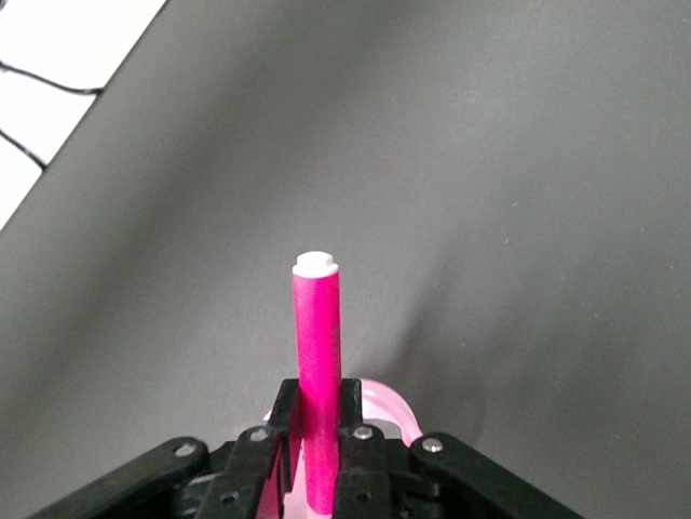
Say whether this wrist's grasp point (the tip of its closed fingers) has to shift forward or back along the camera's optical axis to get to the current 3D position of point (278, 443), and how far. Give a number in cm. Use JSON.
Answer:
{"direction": "back", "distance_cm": 4.8}

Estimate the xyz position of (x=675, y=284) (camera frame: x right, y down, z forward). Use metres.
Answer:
(0.214, 0.014, 0.272)

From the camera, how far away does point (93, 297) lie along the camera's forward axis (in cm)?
32.2

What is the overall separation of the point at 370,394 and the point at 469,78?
24.5cm

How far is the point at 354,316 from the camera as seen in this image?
11.53 inches

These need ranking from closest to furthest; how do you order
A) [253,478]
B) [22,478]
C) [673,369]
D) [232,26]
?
[253,478], [673,369], [22,478], [232,26]

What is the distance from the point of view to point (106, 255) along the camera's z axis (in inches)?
12.94

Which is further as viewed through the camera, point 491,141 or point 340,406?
point 491,141

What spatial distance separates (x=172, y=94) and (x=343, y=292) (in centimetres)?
22.8

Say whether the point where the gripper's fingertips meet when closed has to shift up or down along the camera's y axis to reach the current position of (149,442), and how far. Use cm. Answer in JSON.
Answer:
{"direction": "down", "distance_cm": 6.3}

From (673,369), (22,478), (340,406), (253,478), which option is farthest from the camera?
(22,478)

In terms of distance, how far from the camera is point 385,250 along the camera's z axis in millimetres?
300

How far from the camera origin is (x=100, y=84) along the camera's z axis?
0.369m

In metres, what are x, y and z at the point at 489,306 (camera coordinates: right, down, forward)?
(0.095, 0.029, 0.283)

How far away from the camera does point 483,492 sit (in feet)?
0.301

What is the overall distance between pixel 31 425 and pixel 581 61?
1.612ft

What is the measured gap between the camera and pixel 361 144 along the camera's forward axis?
32.1 cm

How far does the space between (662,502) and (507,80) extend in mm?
297

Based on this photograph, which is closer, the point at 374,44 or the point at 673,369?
the point at 673,369

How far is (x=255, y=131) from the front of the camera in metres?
0.335

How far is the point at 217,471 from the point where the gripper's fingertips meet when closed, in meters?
0.060

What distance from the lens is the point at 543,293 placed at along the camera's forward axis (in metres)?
0.281

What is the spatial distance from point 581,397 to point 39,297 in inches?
15.86

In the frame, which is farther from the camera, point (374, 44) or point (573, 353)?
point (374, 44)

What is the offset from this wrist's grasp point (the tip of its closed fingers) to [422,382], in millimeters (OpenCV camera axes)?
(59, 16, 114)

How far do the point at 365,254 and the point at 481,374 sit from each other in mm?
113

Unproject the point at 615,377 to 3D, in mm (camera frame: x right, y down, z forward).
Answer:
(170, 72, 264)
